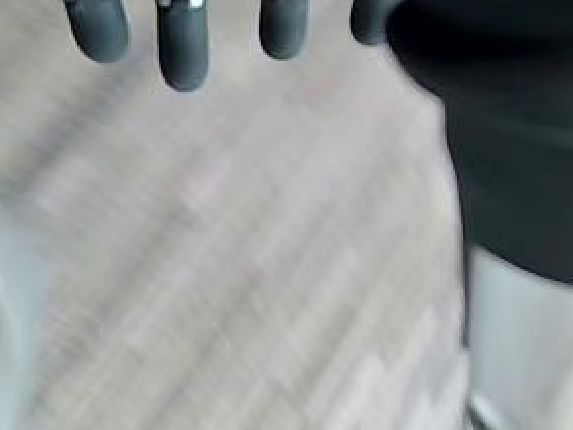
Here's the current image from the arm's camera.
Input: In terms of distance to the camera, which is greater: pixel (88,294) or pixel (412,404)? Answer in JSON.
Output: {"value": "pixel (412,404)"}
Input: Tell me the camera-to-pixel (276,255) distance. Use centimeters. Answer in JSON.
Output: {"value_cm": 67.9}
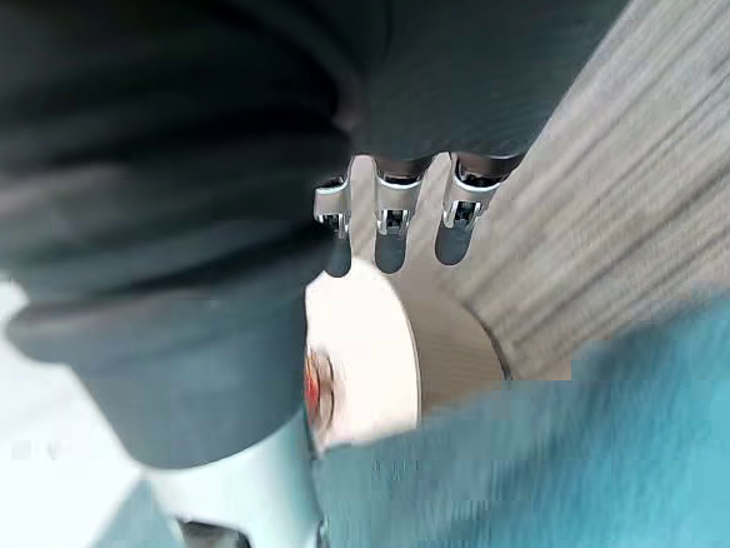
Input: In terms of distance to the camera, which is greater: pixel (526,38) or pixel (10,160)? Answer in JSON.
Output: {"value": "pixel (526,38)"}
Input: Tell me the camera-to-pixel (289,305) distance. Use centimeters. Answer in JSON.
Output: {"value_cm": 6.3}
